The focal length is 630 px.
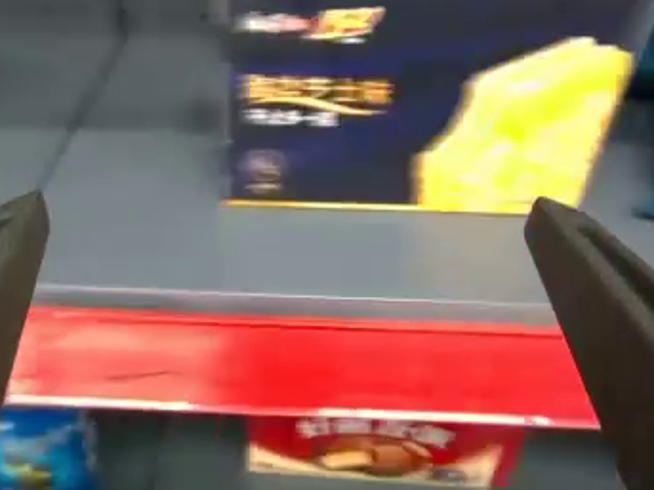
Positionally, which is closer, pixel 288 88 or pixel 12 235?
pixel 12 235

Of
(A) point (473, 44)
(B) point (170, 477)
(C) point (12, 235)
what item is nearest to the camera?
(C) point (12, 235)

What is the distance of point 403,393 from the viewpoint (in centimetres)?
26.1

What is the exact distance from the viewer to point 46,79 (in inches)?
15.31

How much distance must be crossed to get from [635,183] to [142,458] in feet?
1.73

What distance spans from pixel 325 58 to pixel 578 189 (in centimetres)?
13.2

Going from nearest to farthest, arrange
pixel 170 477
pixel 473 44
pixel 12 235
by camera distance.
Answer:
pixel 12 235 → pixel 473 44 → pixel 170 477

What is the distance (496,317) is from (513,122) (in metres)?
0.08

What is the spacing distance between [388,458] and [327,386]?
0.41m

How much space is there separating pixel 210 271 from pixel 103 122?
14.6 centimetres

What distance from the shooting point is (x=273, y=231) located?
28.1 cm

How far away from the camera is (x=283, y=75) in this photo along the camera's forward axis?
254 mm

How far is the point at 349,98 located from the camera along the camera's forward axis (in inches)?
10.30

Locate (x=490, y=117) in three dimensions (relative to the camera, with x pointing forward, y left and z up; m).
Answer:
(0.270, -0.068, 0.054)

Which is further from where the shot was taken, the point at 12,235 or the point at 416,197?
the point at 416,197

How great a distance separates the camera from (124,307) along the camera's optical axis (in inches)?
9.71

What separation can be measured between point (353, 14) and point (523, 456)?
581 mm

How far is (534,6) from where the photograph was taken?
24.3 cm

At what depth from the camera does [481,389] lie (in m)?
0.26

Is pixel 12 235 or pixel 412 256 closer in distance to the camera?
pixel 12 235

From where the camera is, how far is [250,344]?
0.806 feet

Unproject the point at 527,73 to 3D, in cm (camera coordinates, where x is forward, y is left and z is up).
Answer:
(25.9, -7.9, 6.9)

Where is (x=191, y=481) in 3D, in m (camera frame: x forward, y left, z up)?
(0.625, 0.138, -0.241)
